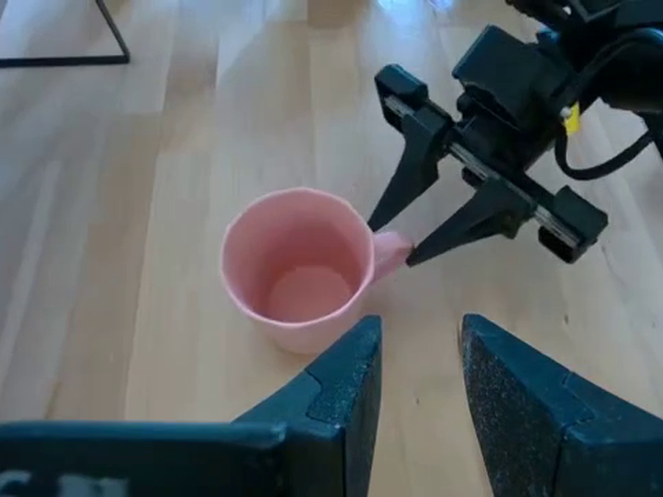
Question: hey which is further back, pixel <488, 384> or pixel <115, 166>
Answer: pixel <115, 166>

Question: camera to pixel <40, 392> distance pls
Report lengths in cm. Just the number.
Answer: 32.8

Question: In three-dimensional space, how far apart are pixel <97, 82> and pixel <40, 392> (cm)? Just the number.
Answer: 29.6

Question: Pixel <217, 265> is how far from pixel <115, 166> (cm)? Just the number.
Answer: 14.0

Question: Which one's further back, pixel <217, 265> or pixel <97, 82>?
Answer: pixel <97, 82>

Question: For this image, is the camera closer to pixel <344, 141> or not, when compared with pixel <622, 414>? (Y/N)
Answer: N

